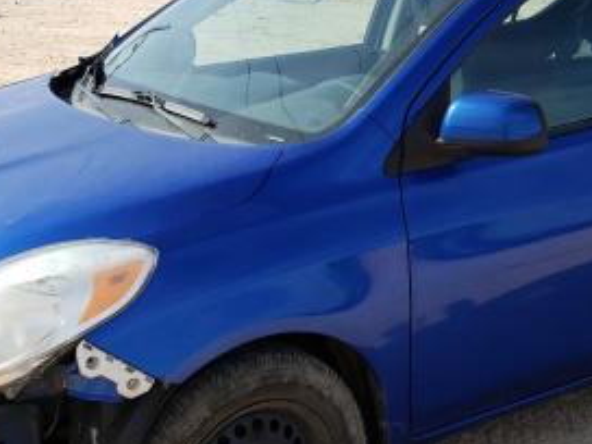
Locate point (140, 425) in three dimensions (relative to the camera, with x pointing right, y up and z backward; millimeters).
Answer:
(-377, -494, -2820)

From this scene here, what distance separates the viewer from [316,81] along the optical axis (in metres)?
3.49

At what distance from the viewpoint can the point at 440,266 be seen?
127 inches

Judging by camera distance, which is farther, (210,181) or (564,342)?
(564,342)

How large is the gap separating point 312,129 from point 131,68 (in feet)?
3.38

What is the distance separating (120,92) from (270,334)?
1.26 metres

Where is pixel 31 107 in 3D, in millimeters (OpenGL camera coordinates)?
(-861, 372, -3836)

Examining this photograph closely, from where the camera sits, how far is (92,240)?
2842 millimetres

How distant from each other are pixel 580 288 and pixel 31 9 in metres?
16.3

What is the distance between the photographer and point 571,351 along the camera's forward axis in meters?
3.64

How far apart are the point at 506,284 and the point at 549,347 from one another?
33cm

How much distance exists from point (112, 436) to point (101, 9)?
17523mm

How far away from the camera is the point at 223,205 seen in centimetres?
296

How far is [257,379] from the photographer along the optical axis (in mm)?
2956

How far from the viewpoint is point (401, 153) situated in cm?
319

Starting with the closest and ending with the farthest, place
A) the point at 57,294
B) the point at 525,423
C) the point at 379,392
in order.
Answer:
the point at 57,294 → the point at 379,392 → the point at 525,423

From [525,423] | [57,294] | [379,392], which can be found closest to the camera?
[57,294]

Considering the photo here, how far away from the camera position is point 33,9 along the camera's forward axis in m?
18.7

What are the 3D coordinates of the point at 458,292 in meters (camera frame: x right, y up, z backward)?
(0.46, -0.20, -3.28)

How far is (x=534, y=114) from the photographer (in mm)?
3169

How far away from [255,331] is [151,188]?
0.47 m

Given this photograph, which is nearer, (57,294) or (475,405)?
(57,294)

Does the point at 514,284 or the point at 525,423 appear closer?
the point at 514,284
